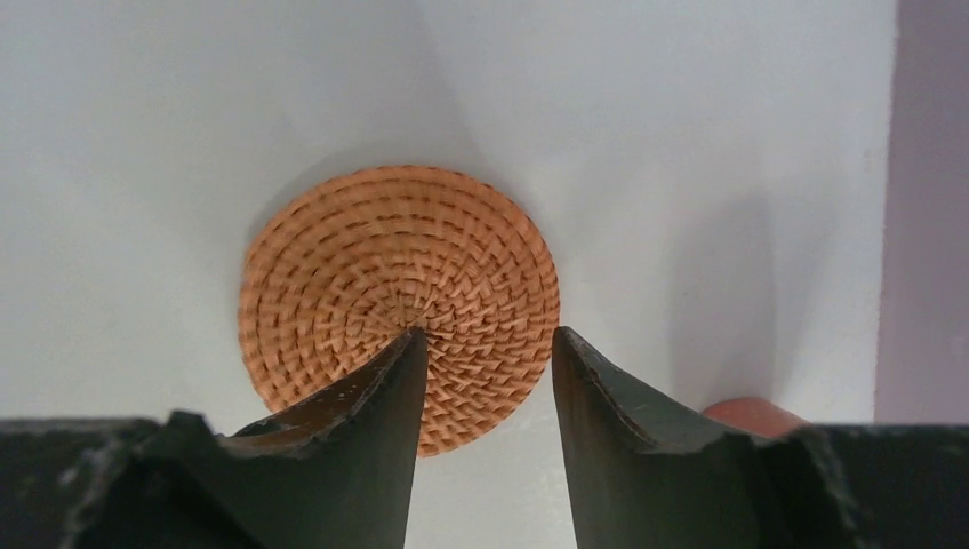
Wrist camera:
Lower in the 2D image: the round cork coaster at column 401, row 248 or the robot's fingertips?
the robot's fingertips
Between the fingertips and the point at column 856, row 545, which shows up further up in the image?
the fingertips
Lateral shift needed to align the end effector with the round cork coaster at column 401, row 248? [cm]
left by 2.4 centimetres
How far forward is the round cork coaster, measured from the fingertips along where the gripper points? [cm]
approx. 1.5 centimetres
